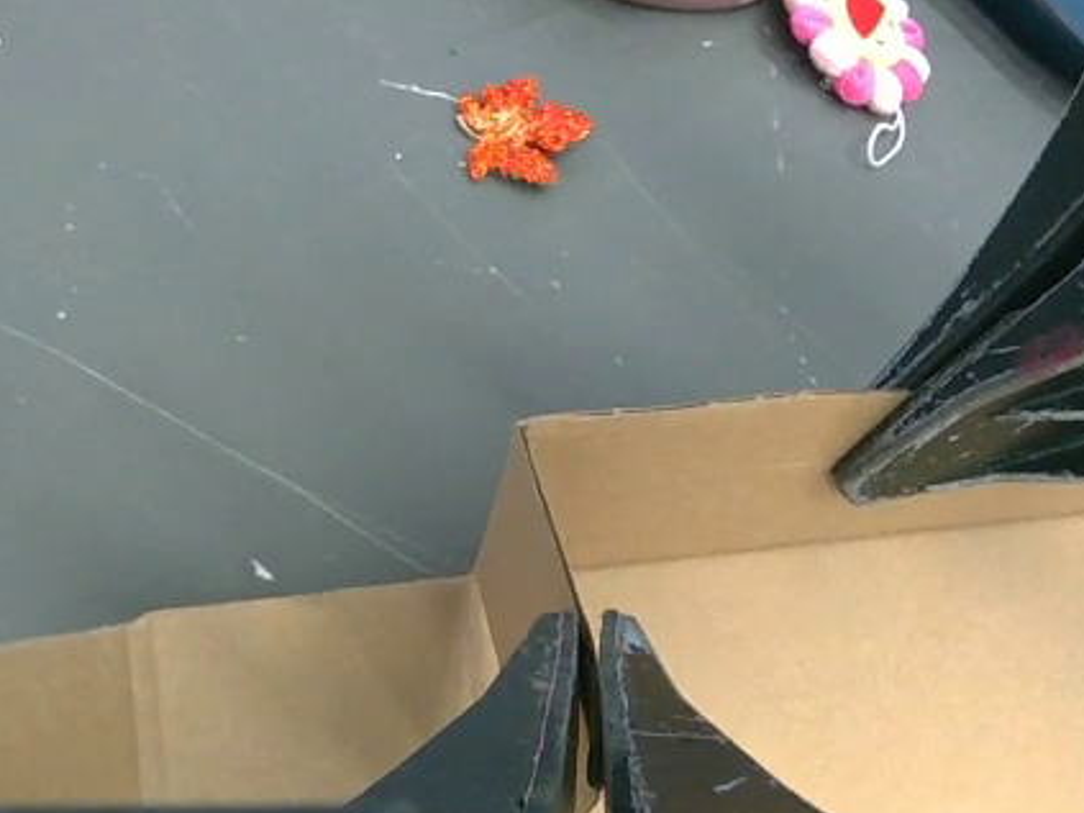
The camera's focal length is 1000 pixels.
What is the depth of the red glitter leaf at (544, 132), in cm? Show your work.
Actual size: about 4.3 cm
Edge pixels: (462, 132), (590, 132)
Size in the image = 590 - 462 = 128 px
Depth = focal length * actual size / size in the image = 1000 * 4.3 / 128 = 33.6 cm
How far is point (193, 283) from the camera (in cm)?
28.2
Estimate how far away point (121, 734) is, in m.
0.191
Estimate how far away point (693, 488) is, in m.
0.193
